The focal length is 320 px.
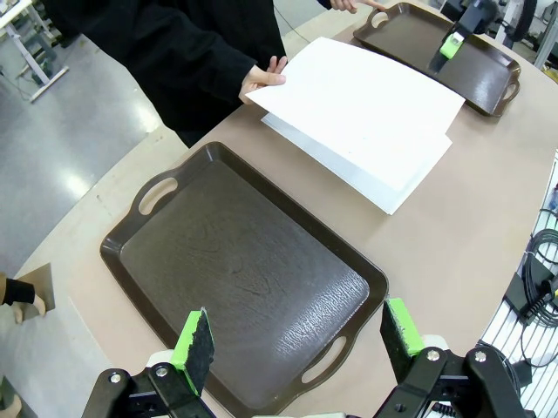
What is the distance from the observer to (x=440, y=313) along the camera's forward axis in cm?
41.0

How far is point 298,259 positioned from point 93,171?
5.773 feet

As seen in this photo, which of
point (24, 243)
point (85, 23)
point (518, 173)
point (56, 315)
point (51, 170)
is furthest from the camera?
point (51, 170)

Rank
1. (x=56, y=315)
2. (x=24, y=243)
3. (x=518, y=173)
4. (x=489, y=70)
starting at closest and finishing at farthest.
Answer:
(x=518, y=173), (x=489, y=70), (x=56, y=315), (x=24, y=243)

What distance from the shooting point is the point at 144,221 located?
0.514 meters

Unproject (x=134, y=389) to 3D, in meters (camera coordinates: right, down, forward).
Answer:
(-0.046, 0.057, 0.083)

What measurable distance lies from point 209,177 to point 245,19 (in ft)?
1.088

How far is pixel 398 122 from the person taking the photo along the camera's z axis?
1.409 ft

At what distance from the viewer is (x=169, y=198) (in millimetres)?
529

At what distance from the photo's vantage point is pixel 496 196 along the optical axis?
47.6 centimetres

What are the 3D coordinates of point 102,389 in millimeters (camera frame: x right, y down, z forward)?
(-54, 55, 75)

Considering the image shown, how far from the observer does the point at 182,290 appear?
459 mm

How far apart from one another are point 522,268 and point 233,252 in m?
0.620

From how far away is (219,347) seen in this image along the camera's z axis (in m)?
0.418

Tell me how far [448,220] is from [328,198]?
0.207m

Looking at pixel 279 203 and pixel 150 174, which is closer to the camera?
pixel 279 203

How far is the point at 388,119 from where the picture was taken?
435mm

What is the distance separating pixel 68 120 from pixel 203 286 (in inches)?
90.66

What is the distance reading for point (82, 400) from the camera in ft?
3.811

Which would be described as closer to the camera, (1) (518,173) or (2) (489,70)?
(1) (518,173)

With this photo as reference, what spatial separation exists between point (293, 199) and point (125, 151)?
1.630m

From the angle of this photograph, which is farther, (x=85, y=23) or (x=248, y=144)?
(x=248, y=144)

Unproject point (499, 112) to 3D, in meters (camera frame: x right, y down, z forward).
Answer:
(0.466, -0.208, 0.523)
